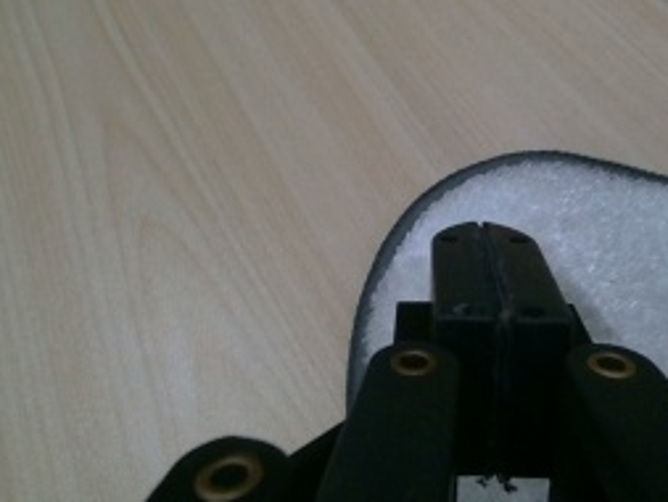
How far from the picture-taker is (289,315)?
14.4 cm

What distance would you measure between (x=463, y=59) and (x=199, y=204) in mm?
86

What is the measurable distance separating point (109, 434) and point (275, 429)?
40 millimetres

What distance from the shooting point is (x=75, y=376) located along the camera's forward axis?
153mm

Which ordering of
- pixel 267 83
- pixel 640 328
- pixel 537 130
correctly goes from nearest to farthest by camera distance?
1. pixel 640 328
2. pixel 537 130
3. pixel 267 83

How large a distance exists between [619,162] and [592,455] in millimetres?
101

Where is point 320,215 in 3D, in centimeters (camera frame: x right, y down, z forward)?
(-0.3, -0.9, 15.3)

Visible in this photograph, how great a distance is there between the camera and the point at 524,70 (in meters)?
0.155

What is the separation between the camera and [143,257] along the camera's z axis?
162 mm

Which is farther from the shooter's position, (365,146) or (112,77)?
(112,77)

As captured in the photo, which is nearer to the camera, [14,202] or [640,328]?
[640,328]

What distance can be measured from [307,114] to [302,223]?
35 mm

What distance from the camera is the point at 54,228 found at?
0.174 meters

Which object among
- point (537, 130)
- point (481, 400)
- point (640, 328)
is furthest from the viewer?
point (537, 130)

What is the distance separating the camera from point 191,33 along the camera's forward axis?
19.3cm

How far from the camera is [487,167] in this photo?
0.146 metres

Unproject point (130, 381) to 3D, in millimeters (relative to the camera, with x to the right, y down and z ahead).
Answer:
(-48, 31, 148)

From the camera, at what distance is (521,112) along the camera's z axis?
0.492 feet

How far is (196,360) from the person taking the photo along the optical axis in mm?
146

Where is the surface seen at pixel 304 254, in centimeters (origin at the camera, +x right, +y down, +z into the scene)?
(-0.7, 0.1, 14.9)

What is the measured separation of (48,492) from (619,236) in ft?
0.474

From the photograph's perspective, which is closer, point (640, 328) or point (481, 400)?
point (481, 400)
